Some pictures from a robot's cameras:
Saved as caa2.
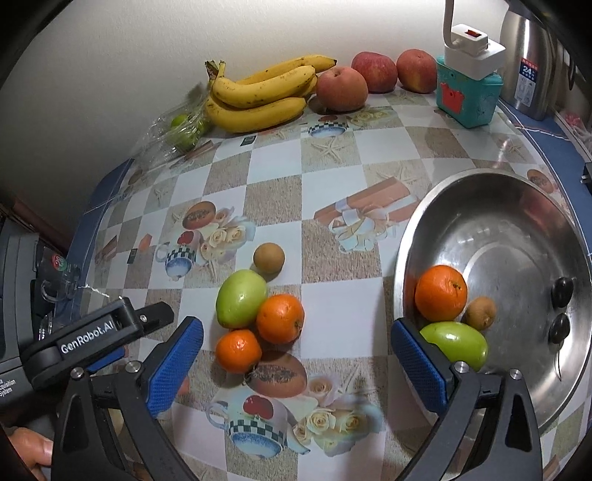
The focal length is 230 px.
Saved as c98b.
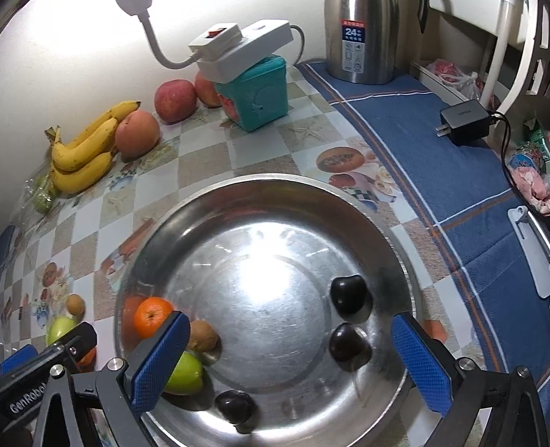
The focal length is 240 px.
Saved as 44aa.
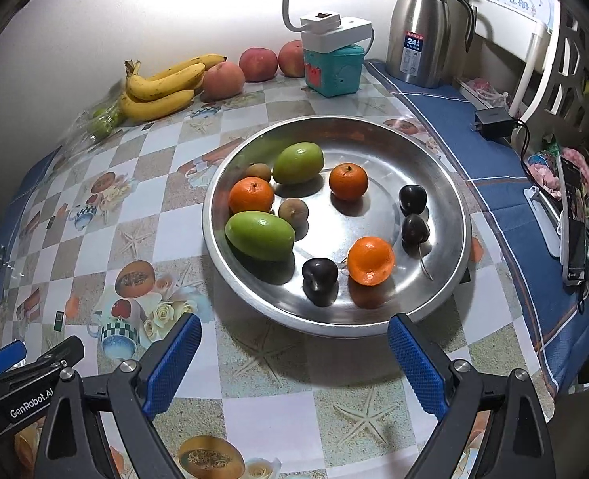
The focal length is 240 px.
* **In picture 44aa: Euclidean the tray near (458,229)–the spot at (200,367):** 24 cm
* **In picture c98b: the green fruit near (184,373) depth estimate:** 13 cm
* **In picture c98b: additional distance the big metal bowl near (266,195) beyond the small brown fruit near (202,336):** 6 cm
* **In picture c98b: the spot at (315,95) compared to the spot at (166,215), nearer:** the spot at (166,215)
